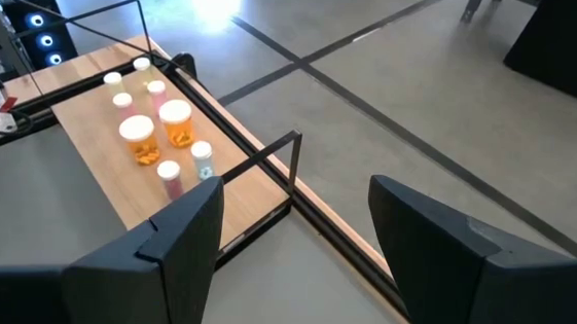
Query: In which lateral direction, left or right, does the white cap at pixel (136, 128) sit relative to the gripper?
Options: left | right
Result: left
Query: Along the approach vector, what's the offset from the TCP to the white cap at pixel (136, 128)?
Options: 15.4 cm | 33.7 cm
Result: 33.7 cm
